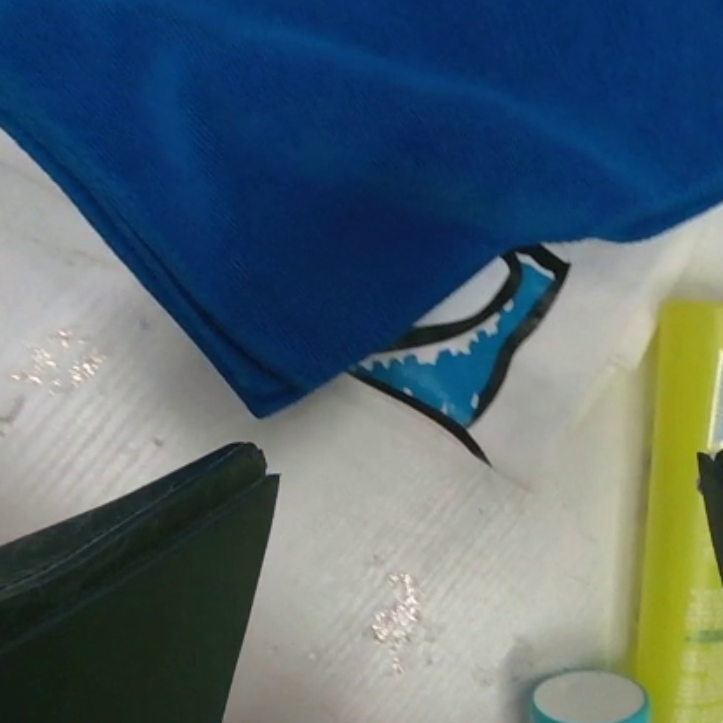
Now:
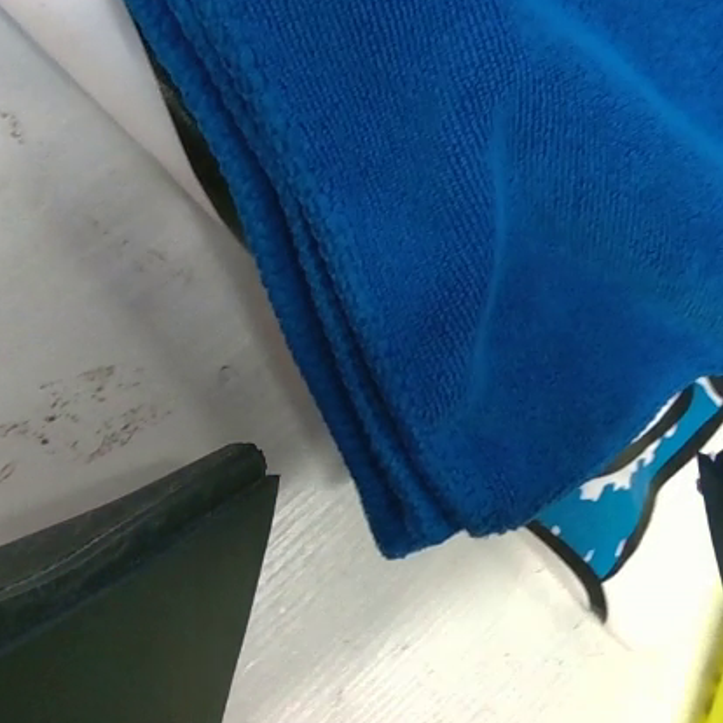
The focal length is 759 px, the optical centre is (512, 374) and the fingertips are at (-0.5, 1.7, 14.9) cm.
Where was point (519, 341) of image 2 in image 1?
[291, 245]
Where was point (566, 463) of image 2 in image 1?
[359, 327]
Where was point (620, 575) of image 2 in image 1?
[481, 423]
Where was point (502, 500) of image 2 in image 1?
[307, 357]
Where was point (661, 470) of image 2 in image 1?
[508, 340]
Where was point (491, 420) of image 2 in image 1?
[281, 303]
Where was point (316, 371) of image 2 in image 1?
[155, 291]
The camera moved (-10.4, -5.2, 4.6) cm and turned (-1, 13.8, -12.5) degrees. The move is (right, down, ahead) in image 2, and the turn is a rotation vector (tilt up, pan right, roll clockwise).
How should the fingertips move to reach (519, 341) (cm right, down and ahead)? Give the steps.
In image 1: (291, 245)
Lens distortion: small
Without the rotation = (291, 245) rotated by (1, -13.8, 12.5) degrees = (114, 146)
Shift in x = 114 - 519 = -405 px
Pixels from centre = 114 - 512 = -398 px
Depth = (focal length * move right - pixels from centre * move ahead) / shift = (759 * (-10.4) - (-398) * 4.6) / (-405) = (-7893.6 - (-1830.8)) / (-405) = -6062.8 / (-405) = 15.0 cm
Right of the camera = (x - centre x) * depth / focal length = (519 - 512) * 15.0 / 759 = 0.1 cm
Down from the camera = (y - centre y) * depth / focal length = (341 - 374) * 15.0 / 759 = -0.7 cm
Offset = (right, down, depth) - fingertips = (0.1, -0.7, 15.0) - (-0.5, 1.7, 14.9) = (0.6, -2.4, 0.1) cm
If I closed now, would that point be between the fingertips? no
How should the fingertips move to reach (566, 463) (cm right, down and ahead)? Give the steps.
In image 1: (359, 327)
Lens distortion: small
Without the rotation = (359, 327) rotated by (1, -13.8, 12.5) degrees = (173, 254)
Shift in x = 173 - 566 = -393 px
Pixels from centre = 173 - 512 = -339 px
Depth = (focal length * move right - pixels from centre * move ahead) / shift = (759 * (-10.4) - (-339) * 4.6) / (-393) = (-7893.6 - (-1559.4)) / (-393) = -6334.2 / (-393) = 16.1 cm
Right of the camera = (x - centre x) * depth / focal length = (566 - 512) * 16.1 / 759 = 1.1 cm
Down from the camera = (y - centre y) * depth / focal length = (463 - 374) * 16.1 / 759 = 1.9 cm
Offset = (right, down, depth) - fingertips = (1.1, 1.9, 16.1) - (-0.5, 1.7, 14.9) = (1.6, 0.2, 1.2) cm
If I closed now, would that point be between the fingertips? maybe
